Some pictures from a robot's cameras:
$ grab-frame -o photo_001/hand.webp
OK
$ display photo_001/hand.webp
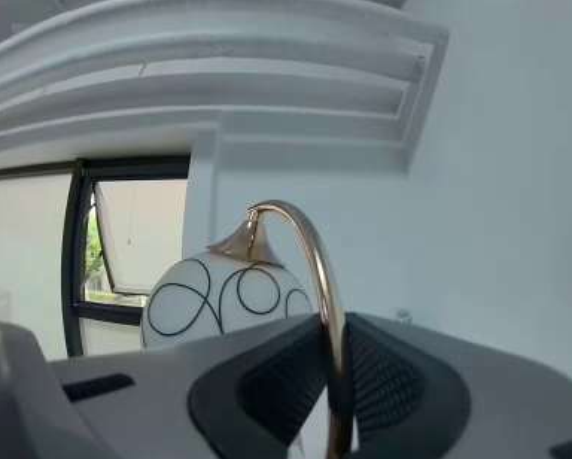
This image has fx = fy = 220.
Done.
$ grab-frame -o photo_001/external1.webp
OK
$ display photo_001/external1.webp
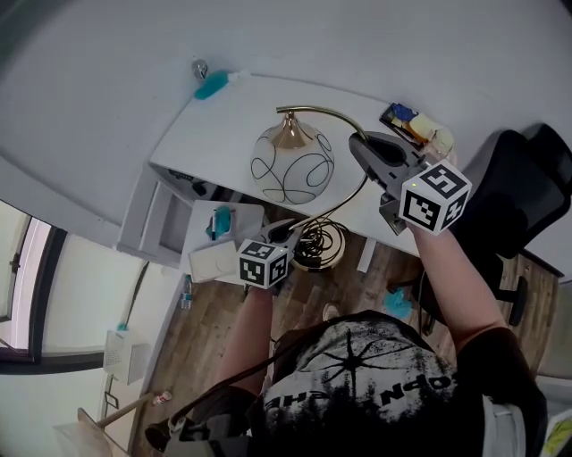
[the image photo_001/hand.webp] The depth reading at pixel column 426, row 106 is 75.2 cm.
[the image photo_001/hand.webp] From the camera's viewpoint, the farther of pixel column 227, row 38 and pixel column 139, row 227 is pixel column 139, row 227.
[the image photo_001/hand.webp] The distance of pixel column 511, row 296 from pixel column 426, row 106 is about 80.6 cm.
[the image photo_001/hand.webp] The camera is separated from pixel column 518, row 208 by 39.9 cm.
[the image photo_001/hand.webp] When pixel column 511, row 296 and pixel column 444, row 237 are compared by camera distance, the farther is pixel column 444, row 237.
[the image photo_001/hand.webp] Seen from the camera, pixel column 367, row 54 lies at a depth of 72.5 cm.
